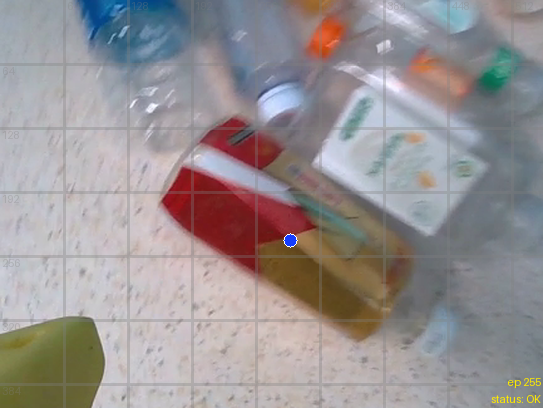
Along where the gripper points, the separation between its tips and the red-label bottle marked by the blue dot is 14.5 centimeters.
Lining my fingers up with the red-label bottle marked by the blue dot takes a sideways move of 2.6 centimeters left.
